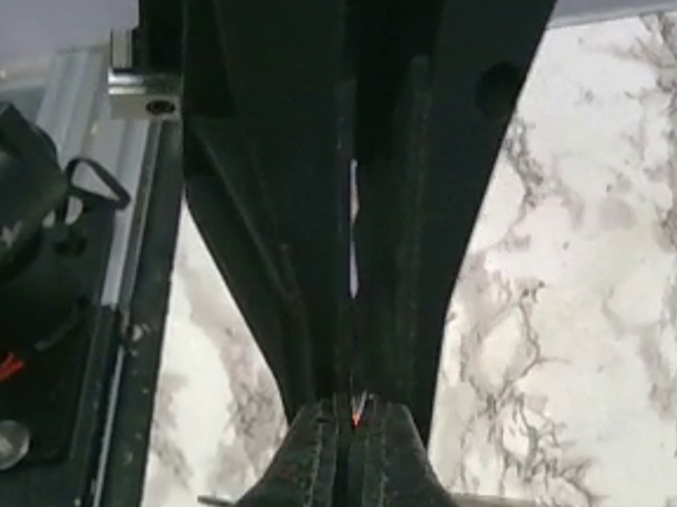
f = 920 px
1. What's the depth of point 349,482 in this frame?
Roughly 10.6 cm.
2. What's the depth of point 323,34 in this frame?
Roughly 13.7 cm.
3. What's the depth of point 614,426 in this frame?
Roughly 44.5 cm.
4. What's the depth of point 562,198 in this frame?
Roughly 55.9 cm.
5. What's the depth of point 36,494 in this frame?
Roughly 48.5 cm.
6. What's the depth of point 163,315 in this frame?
Roughly 55.8 cm.
